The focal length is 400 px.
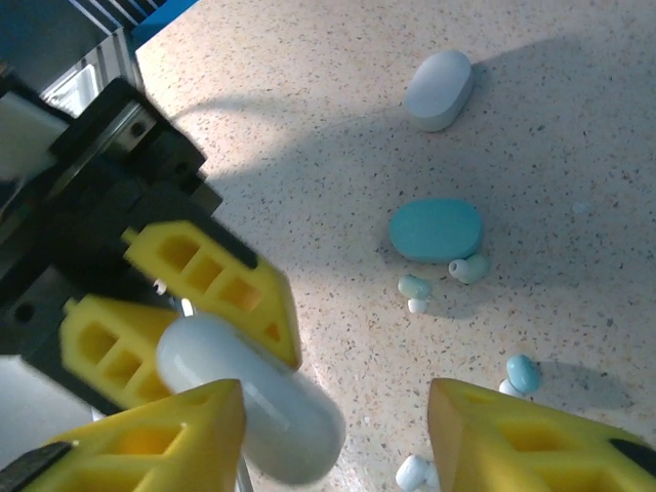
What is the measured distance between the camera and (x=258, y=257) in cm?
12.4

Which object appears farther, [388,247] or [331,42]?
[331,42]

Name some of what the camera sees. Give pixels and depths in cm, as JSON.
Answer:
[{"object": "case", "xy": [251, 400], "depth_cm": 10.0}]

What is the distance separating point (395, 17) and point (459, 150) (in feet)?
0.51

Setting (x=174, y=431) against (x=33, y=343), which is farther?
(x=33, y=343)

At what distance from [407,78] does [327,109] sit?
73 mm

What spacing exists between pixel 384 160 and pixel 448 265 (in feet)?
0.33

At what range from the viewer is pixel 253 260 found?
12.4cm

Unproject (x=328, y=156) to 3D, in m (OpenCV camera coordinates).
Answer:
(-0.001, -0.080, 0.341)

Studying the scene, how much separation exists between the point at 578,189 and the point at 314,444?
243 millimetres

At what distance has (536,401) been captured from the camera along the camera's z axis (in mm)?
229

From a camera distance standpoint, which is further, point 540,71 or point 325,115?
point 325,115

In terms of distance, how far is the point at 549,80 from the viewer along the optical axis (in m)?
0.28

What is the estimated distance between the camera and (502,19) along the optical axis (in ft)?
1.03

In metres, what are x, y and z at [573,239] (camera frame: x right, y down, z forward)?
(0.152, -0.007, 0.248)

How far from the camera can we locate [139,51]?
1.669ft

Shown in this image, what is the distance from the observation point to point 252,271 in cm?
12.4

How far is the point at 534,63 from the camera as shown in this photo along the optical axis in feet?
0.96
